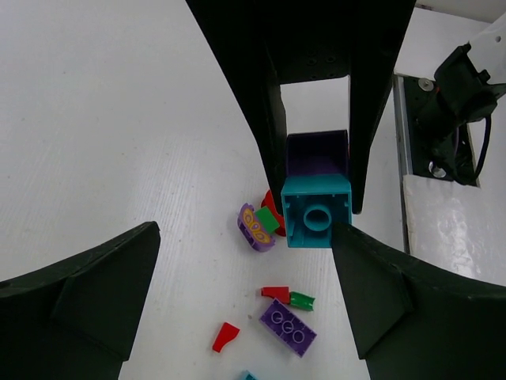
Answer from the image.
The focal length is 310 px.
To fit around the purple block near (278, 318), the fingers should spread 2.9 cm.
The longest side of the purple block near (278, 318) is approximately 6.2 cm.
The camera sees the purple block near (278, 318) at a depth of 35.8 cm.
